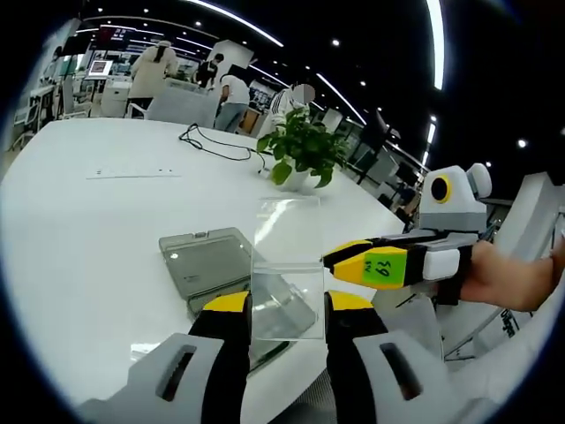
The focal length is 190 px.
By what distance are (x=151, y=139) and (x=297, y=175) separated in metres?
0.616

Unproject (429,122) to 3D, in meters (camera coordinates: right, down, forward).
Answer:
(3.386, -2.106, 3.064)

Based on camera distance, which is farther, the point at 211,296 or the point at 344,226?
the point at 344,226

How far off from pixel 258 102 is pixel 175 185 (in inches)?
221.36

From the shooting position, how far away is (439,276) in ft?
0.295

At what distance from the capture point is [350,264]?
0.351ft

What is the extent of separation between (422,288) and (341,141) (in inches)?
26.14

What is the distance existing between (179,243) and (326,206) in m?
0.647

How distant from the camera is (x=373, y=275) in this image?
0.102m

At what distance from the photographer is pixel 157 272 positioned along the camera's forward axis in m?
0.225

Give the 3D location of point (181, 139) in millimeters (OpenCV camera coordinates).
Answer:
(-451, -308, 661)

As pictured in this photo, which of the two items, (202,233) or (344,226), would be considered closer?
(202,233)

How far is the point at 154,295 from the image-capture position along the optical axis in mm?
194

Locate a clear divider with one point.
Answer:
(287, 266)

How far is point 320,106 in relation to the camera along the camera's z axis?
16.964 feet

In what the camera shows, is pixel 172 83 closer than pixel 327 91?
Yes

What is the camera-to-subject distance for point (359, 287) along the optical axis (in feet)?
1.418

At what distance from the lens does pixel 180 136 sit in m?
0.665
